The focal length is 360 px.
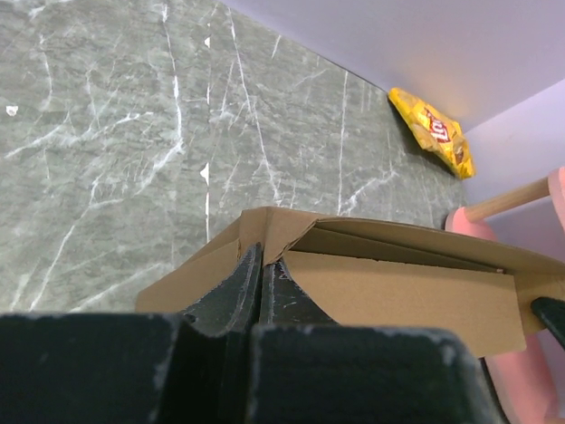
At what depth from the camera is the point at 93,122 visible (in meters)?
0.332

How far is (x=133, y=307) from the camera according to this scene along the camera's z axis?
295 mm

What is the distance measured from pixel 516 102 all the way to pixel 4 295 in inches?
35.54

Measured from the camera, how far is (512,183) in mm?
724

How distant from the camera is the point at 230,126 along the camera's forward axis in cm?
43.3

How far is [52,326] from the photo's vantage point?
0.033m

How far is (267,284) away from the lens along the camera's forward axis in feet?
0.334

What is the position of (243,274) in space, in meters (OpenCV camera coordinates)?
(-0.012, 0.019, 0.110)

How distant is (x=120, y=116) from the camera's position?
35.2 cm

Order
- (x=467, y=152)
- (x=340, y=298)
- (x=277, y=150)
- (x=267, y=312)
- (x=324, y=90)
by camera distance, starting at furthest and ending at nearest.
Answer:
(x=467, y=152), (x=324, y=90), (x=277, y=150), (x=340, y=298), (x=267, y=312)

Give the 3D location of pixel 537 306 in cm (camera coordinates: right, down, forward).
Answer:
(19.9, 7.4, 27.5)

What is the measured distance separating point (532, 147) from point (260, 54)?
57.6cm

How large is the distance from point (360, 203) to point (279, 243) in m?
0.419

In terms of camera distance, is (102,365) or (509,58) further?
(509,58)

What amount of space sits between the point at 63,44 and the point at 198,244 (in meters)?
0.236

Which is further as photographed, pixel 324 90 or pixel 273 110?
pixel 324 90

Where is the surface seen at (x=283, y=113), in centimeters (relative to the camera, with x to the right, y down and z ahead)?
(0.2, -13.9, 50.1)

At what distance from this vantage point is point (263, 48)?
52.7 centimetres

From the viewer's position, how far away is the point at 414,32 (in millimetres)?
602

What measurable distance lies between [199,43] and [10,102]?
236 millimetres

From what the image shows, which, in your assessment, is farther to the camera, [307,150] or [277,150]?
[307,150]

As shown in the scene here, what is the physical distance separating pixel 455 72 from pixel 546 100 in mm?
196

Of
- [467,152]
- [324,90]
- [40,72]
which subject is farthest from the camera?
[467,152]
